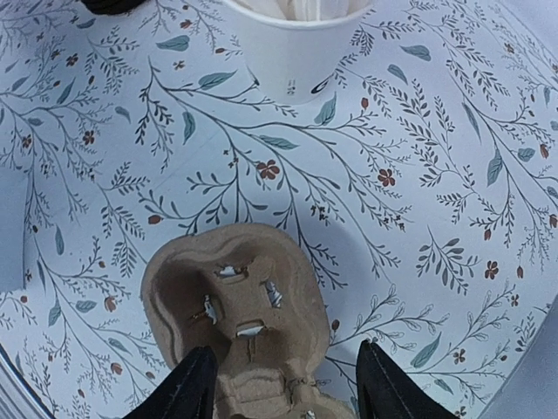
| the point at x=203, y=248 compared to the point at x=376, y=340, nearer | the point at x=203, y=248 |
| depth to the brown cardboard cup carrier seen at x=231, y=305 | 8.0 in |
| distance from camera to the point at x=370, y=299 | 8.1 in |
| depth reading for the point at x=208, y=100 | 8.8 in |
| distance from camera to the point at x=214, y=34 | 9.2 in |
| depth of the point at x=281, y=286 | 7.7 in |
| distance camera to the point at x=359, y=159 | 8.6 in |
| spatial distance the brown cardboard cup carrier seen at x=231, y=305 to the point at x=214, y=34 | 9.0 in |
